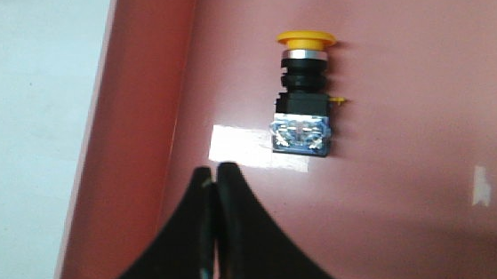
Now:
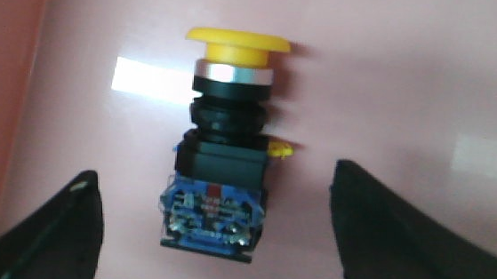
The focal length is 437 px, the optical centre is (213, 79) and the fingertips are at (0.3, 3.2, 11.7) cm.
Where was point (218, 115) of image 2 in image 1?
[298, 77]
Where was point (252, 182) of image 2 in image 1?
[321, 112]
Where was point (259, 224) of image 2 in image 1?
[327, 136]
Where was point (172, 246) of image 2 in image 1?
[279, 152]
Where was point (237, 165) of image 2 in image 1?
[312, 103]
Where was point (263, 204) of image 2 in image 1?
[329, 125]
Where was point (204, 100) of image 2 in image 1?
[289, 71]
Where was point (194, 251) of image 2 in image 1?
[292, 153]
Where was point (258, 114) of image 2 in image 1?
[321, 76]
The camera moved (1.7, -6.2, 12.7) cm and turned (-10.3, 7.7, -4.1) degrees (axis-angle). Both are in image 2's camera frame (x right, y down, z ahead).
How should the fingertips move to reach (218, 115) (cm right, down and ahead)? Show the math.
Match in image 1: (298, 77)
Lens distortion: small
Corrected for the turn = (298, 77) rotated by (10.3, -7.7, 4.1) degrees = (242, 2)
Shift in y = 2 − 115 = -113 px
Pixels from centre = 2 − 79 = -77 px
Depth = (focal length × move down − pixels from centre × move ahead) ÷ shift = (437 × (-6.2) − (-77) × 12.7) ÷ (-113) = (-2709.4 − (-977.9)) ÷ (-113) = -1731.5 ÷ (-113) = 15.3 cm
Right of the camera = (x − centre x) × depth ÷ focal length = (218 − 213) × 15.3 ÷ 437 = 0.2 cm
Down from the camera = (y − centre y) × depth ÷ focal length = (115 − 79) × 15.3 ÷ 437 = 1.3 cm
Offset = (right, down, depth) − fingertips = (0.2, 1.3, 15.3) − (0.3, 3.2, 11.7) = (-0.1, -1.9, 3.6) cm
Is that point where the fingertips would close? no
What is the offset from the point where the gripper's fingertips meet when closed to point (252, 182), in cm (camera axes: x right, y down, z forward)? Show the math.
Match in image 1: (321, 112)
Lens distortion: small
Corrected for the turn = (321, 112) rotated by (10.3, -7.7, 4.1) degrees = (261, 39)
Shift in y = 39 − 182 = -143 px
Pixels from centre = 39 − 79 = -40 px
Depth = (focal length × move down − pixels from centre × move ahead) ÷ shift = (437 × (-6.2) − (-40) × 12.7) ÷ (-143) = (-2709.4 − (-508)) ÷ (-143) = -2201.4 ÷ (-143) = 15.4 cm
Right of the camera = (x − centre x) × depth ÷ focal length = (252 − 213) × 15.4 ÷ 437 = 1.4 cm
Down from the camera = (y − centre y) × depth ÷ focal length = (182 − 79) × 15.4 ÷ 437 = 3.6 cm
Offset = (right, down, depth) − fingertips = (1.4, 3.6, 15.4) − (0.3, 3.2, 11.7) = (1.1, 0.4, 3.7) cm
Is that point where the fingertips would close? no
